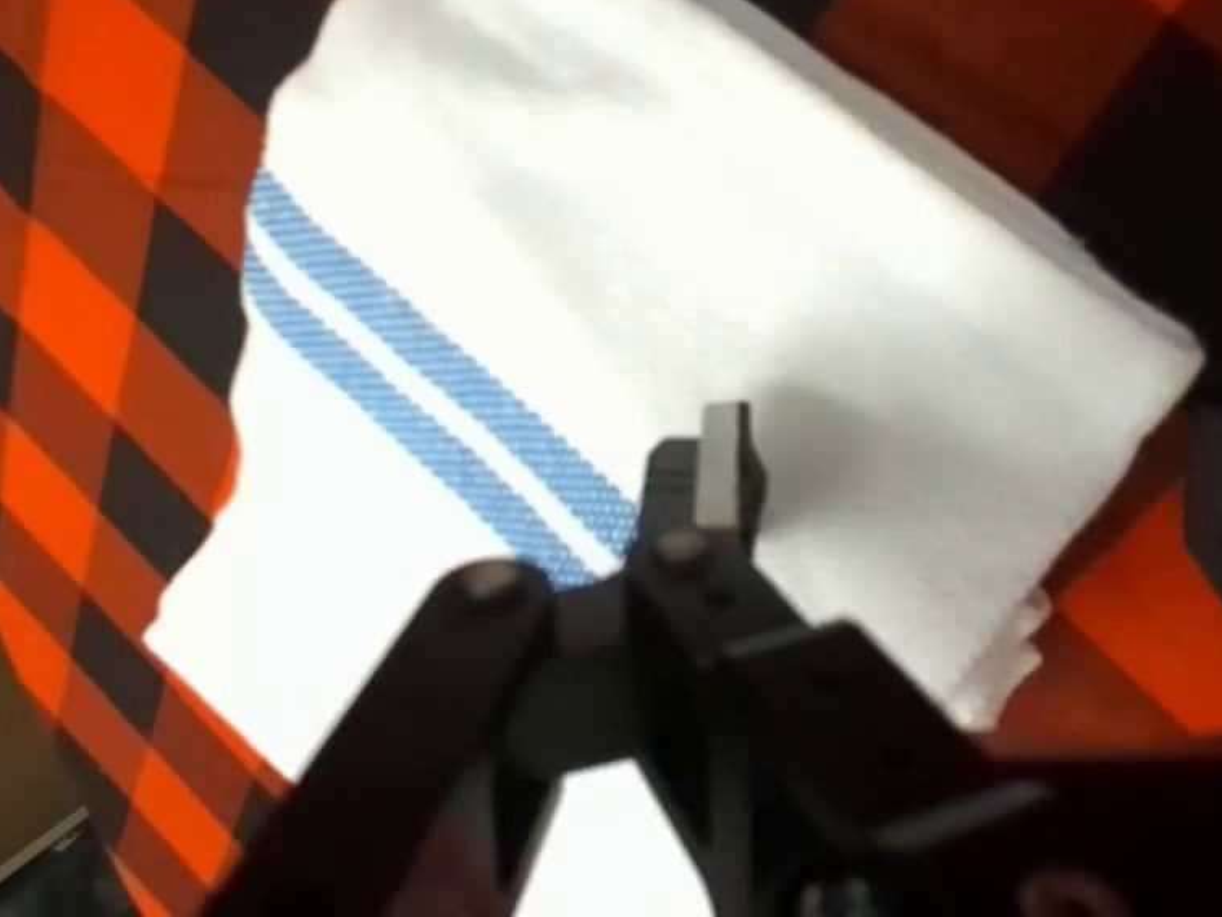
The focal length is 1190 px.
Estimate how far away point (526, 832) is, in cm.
11.4
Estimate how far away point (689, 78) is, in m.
0.170
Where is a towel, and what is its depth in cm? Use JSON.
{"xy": [608, 223], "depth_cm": 17.9}
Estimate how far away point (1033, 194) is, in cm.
16.8
